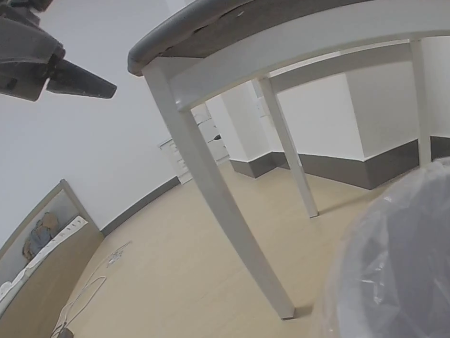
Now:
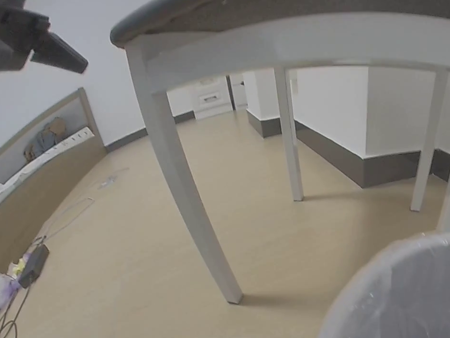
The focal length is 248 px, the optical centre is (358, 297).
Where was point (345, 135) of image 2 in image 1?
[339, 146]
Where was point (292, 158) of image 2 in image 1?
[300, 175]
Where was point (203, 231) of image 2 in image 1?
[249, 246]
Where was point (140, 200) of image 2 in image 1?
[155, 262]
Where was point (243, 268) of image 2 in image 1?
[286, 286]
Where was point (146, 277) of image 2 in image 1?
[185, 323]
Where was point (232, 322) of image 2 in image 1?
[293, 336]
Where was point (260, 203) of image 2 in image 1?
[278, 229]
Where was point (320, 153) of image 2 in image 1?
[316, 173]
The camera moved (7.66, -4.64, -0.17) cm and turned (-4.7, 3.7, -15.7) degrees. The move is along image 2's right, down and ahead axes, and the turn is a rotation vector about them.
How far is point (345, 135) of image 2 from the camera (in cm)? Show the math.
Match in image 1: (339, 146)
Lens distortion: too large to triangulate
Depth by eye ~ 68.0 cm
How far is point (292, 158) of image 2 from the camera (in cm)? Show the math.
Match in image 1: (300, 175)
Lens distortion: too large to triangulate
Depth by eye ~ 56.3 cm
